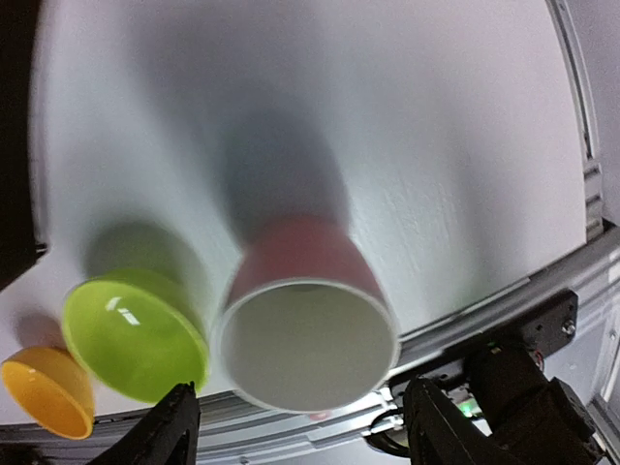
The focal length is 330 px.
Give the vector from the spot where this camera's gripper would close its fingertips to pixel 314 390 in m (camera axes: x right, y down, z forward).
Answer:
(0.006, 0.029, 0.065)

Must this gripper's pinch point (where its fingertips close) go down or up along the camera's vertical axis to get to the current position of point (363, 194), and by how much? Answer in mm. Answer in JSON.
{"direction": "up", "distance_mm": 78}

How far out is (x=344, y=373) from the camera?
15.9cm

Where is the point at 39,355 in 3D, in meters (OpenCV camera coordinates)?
(-0.247, 0.114, 0.229)

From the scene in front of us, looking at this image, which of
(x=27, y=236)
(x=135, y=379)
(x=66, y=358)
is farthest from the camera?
(x=66, y=358)

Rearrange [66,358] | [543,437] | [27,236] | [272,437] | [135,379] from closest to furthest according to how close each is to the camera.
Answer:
[543,437], [27,236], [135,379], [66,358], [272,437]

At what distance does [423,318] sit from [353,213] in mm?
112

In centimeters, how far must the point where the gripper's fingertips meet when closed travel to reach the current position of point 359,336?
7.6

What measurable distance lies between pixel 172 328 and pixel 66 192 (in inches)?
5.28

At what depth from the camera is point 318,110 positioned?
0.637 feet

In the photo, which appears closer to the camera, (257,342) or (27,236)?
(257,342)

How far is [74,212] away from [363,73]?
22.9 cm

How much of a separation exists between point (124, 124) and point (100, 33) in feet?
0.23

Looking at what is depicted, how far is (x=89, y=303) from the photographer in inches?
7.74

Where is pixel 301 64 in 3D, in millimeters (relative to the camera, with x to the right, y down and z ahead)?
(-1, -101, 183)

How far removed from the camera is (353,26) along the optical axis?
0.17m

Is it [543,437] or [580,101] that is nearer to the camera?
[543,437]

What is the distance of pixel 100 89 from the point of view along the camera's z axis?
18.1cm

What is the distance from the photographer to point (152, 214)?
21.7 cm

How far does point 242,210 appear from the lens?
0.22 m

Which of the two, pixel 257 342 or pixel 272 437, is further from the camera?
pixel 272 437

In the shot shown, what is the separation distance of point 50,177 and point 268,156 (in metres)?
0.17

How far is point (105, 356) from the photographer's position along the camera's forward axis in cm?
21.6

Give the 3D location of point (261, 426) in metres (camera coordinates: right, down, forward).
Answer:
(-0.042, 0.192, 0.292)

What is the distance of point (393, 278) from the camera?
240mm

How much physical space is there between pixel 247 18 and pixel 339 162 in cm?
10.8

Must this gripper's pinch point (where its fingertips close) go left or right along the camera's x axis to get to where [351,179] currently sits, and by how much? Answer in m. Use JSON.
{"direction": "right", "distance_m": 0.032}
